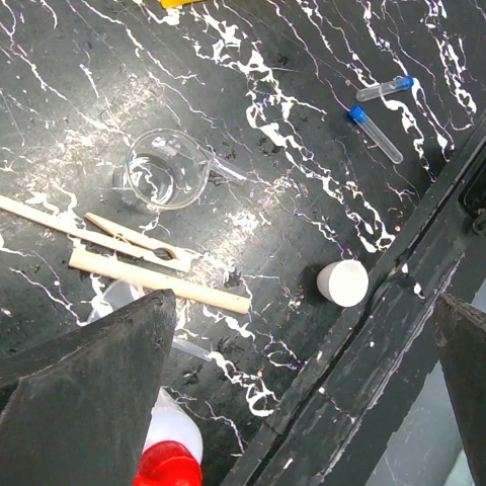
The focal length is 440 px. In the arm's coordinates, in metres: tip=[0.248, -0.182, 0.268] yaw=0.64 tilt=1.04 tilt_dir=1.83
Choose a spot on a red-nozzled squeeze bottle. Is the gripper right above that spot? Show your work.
Red-nozzled squeeze bottle: pixel (171, 456)
Spot straight below the gripper: (146, 281)
Gap right in the picture ≈ -0.010 m (as if seen from straight overhead; perspective puts the point's pixel right of the landing spot)
Gap up in the picture ≈ -0.095 m
Picture right, in the arm's axes = (cos(yaw), sin(yaw)) = (cos(0.64), sin(0.64)) = (0.802, 0.597)
Picture up, in the arm's axes = (-sin(yaw), cos(yaw)) = (-0.597, 0.802)
Move = gap right × picture right + gap up × picture up = -0.010 × (0.802, 0.597) + (-0.095) × (-0.597, 0.802) = (0.049, -0.082) m
Goal = tip + move = (0.248, -0.182) + (0.049, -0.082) = (0.297, -0.264) m
Length of the move = √(0.049² + (-0.082)²) = 0.096 m
Lined up (within 0.02 m)? 0.096 ≥ 0.02, so no
